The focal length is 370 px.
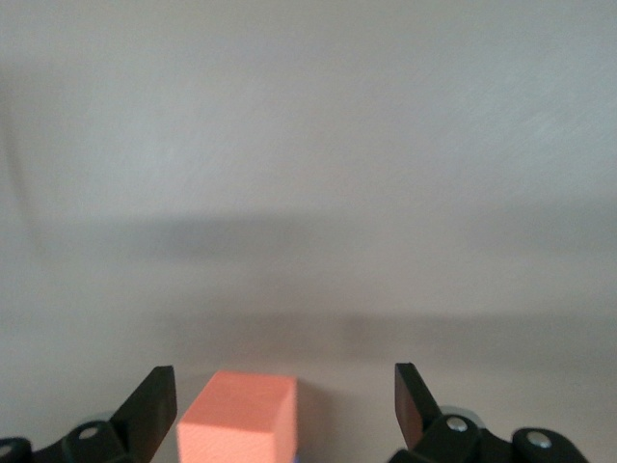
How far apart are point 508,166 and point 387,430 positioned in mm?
195

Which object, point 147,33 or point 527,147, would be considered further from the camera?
point 147,33

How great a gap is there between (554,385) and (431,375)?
0.077 m

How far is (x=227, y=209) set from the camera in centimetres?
26.1

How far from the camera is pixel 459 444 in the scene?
0.313 feet

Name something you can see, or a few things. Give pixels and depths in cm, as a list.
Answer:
- orange block (236, 419): 22.3 cm

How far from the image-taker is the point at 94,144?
0.893ft

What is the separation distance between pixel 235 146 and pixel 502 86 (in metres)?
0.170

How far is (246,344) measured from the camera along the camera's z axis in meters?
0.272

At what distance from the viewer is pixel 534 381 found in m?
0.239

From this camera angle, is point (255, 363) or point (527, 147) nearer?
point (527, 147)

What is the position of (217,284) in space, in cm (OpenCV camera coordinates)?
(-6.8, 3.7, 27.0)

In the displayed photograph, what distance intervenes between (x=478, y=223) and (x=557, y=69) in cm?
9.7

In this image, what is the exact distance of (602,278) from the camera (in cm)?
22.4

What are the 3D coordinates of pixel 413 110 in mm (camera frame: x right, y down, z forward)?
(63, -75, 229)

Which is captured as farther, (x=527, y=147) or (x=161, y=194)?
(x=161, y=194)

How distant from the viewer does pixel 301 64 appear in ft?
0.778

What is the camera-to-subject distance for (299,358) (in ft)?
0.874
